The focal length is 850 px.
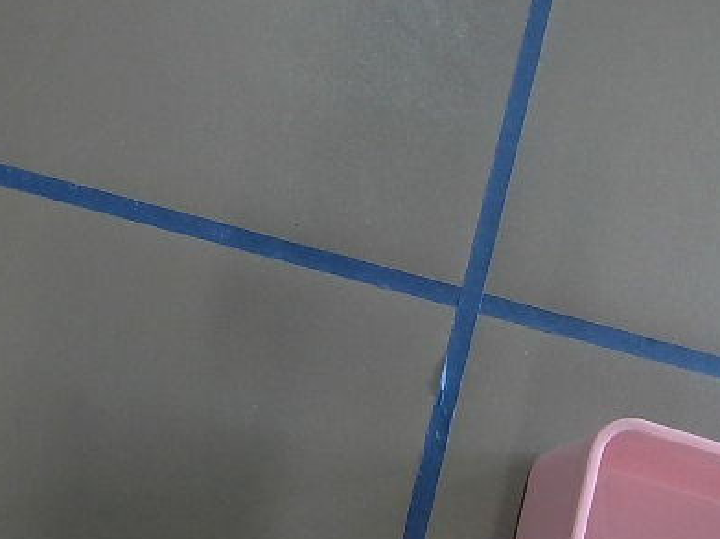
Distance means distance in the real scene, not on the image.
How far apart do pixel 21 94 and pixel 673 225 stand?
32.3 centimetres

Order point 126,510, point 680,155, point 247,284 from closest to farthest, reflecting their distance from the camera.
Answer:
point 126,510, point 247,284, point 680,155

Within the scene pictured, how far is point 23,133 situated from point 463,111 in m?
0.212

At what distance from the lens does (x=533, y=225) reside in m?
0.415

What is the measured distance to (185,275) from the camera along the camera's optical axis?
15.64 inches

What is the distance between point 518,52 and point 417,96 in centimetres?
5.8

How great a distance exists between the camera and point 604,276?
0.413m

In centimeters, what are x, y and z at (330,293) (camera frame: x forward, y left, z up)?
(40.1, 1.4, -1.1)

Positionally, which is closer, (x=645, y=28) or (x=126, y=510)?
(x=126, y=510)

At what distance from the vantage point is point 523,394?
1.305ft

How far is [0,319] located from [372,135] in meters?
0.193

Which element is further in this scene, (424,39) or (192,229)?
(424,39)

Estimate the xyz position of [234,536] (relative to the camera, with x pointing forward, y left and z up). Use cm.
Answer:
(37.5, 5.5, -11.8)

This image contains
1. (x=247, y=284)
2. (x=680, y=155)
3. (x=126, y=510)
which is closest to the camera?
(x=126, y=510)

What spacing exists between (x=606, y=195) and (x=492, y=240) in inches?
2.47

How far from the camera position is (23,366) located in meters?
0.381

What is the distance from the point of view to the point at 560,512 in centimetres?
31.4

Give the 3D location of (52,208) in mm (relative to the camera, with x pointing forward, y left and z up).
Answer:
(399, 143, 28)

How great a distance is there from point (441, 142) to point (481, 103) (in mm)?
30

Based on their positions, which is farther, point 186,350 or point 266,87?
point 266,87

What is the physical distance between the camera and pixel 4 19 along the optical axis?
418 mm

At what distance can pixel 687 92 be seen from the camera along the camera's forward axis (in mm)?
436

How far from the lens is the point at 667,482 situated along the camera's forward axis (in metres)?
0.390
